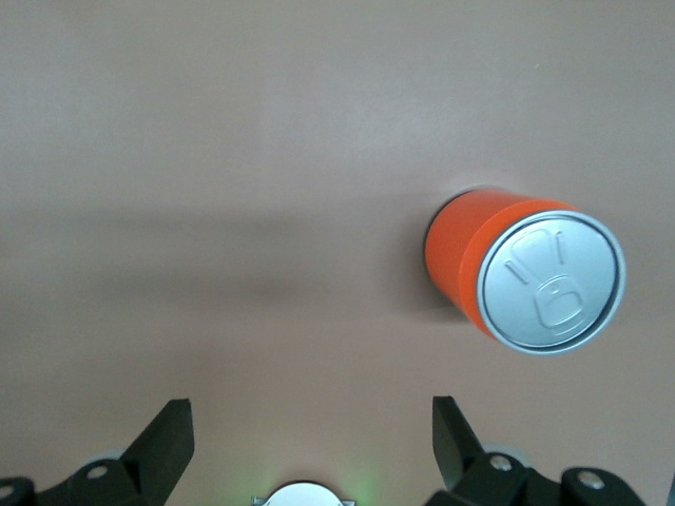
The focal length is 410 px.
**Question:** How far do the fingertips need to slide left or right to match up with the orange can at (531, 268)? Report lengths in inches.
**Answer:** For the orange can at (531, 268): 9 in to the right.

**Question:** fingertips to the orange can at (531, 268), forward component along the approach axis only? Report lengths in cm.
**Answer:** Close to 27 cm.

